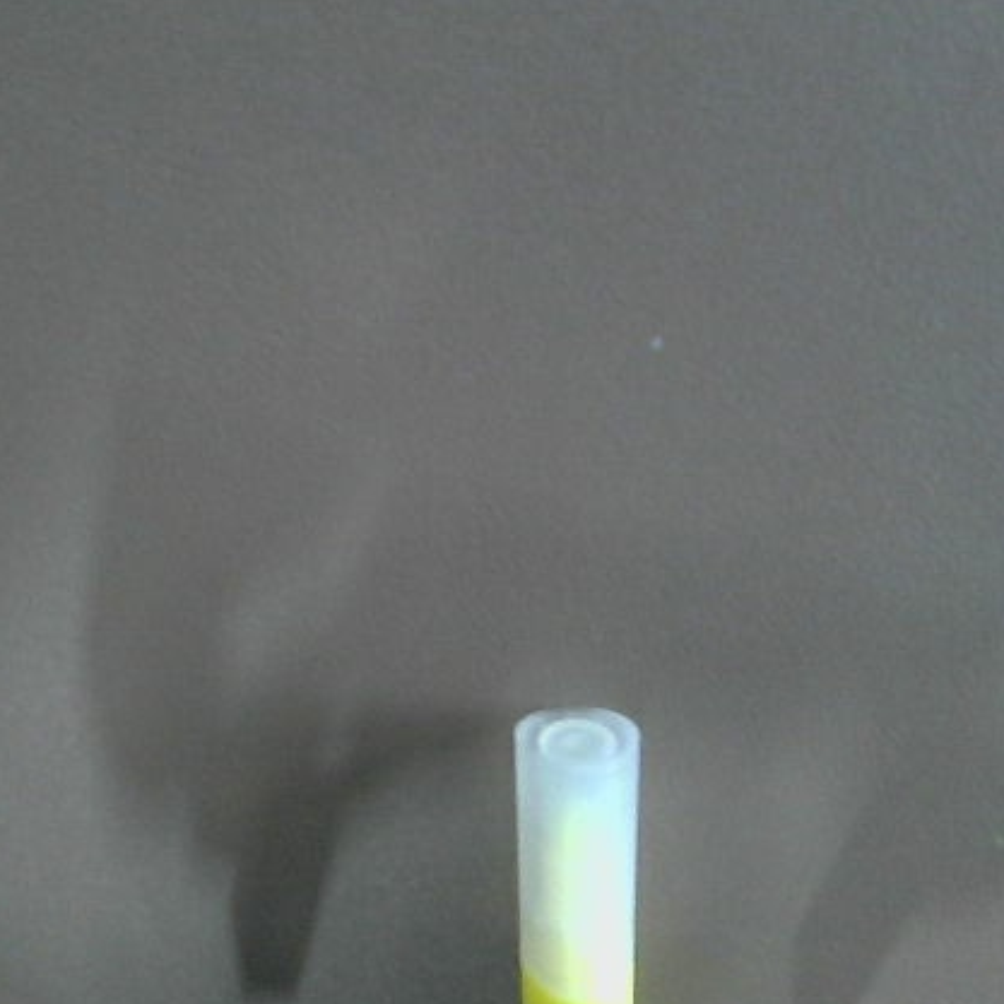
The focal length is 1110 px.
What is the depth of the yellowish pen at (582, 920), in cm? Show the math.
Physical span ≈ 1.5 cm
Edge pixels: (521, 920), (634, 920)
Span in pixels = 634 − 521 = 113 px
Distance from the camera = focal length × physical span ÷ span in pixels = 1110 × 1.5 ÷ 113 = 14.7 cm
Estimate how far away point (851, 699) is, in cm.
14.2
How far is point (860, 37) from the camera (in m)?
0.11
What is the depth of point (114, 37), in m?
0.12
